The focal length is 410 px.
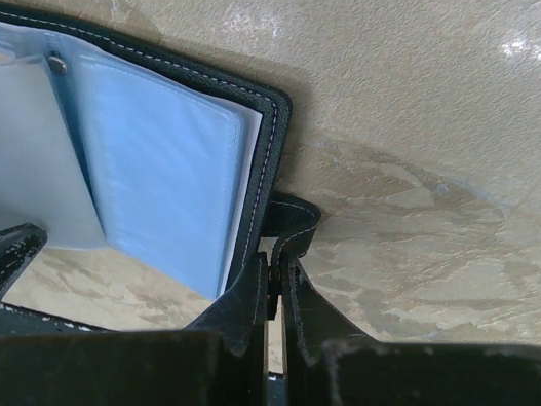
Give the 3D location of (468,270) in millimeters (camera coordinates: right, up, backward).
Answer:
(73, -25, -145)

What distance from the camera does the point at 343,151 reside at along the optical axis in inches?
5.01

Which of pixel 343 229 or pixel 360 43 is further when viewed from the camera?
pixel 343 229

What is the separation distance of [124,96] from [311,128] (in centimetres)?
5.8

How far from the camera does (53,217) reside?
169mm

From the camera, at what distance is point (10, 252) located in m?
0.16

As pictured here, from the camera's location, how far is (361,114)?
0.383 feet

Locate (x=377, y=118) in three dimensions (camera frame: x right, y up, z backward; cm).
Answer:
(3.1, 2.4, -11.6)

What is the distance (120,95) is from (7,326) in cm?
29.3

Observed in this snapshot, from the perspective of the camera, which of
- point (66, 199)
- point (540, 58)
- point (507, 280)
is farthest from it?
point (66, 199)

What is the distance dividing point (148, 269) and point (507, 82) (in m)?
0.18

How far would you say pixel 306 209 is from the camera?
144 mm

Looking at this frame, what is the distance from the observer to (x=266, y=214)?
0.14 m

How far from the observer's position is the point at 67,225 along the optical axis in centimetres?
17.4

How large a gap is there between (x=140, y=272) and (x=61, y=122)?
99mm

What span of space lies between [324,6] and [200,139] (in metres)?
0.05

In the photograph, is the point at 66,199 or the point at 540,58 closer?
the point at 540,58

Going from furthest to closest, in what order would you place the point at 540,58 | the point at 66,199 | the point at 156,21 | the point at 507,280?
1. the point at 66,199
2. the point at 507,280
3. the point at 156,21
4. the point at 540,58

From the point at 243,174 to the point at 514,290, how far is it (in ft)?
0.35

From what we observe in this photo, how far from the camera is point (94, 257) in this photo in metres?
0.22

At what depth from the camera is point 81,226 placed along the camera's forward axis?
0.17 metres

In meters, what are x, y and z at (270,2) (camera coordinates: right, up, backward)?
(0.000, 0.051, -0.104)
